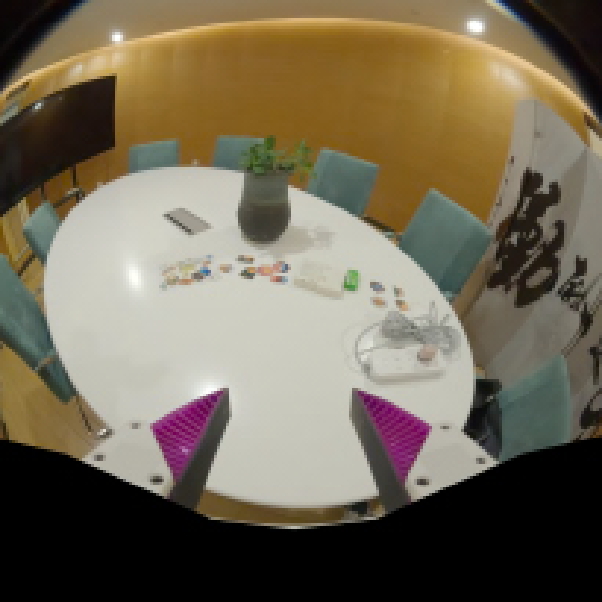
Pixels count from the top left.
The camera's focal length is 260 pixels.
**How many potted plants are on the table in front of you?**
There is one potted plant on the table.

**Distance to the dark vase seen at (265, 204) exceeds distance to the large white oval table seen at (142, 306) by how much?**
18.0 cm

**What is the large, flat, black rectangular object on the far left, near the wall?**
A screen on a stand

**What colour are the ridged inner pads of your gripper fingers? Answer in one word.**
Purple

**What depth would a depth sensor at the camera report for point (286, 303)?**
74.6 cm

**At what distance from the camera does point (283, 412) appear?**
50.8 cm

**In terms of depth, which comes first from the camera: the orange wall seen at (318, 86) or point (403, 256)?**
point (403, 256)

